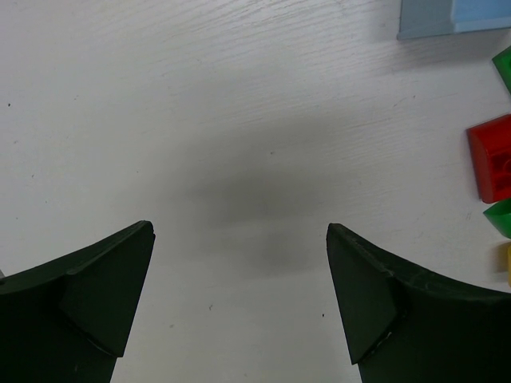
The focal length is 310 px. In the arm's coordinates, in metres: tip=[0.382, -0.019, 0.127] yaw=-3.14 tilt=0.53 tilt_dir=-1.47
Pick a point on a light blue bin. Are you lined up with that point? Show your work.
Light blue bin: pixel (447, 16)
Where the gripper would land: (252, 165)
Gap right in the image ≈ 0.097 m
Gap up in the image ≈ 0.095 m
Image right, in the arm's axes = (cos(yaw), sin(yaw)) = (cos(-3.14), sin(-3.14)) = (-1.000, -0.002)
Image up, in the arm's axes = (-sin(yaw), cos(yaw)) = (0.002, -1.000)
Move = gap right × image right + gap up × image up = 0.097 × (-1.000, -0.002) + 0.095 × (0.002, -1.000) = (-0.097, -0.095) m
New position = tip + move = (0.382, -0.019) + (-0.097, -0.095) = (0.285, -0.114) m
Length of the move = √((-0.097)² + (-0.095)²) = 0.136 m
Lined up (within 0.02 m)? 0.136 ≥ 0.02, so no
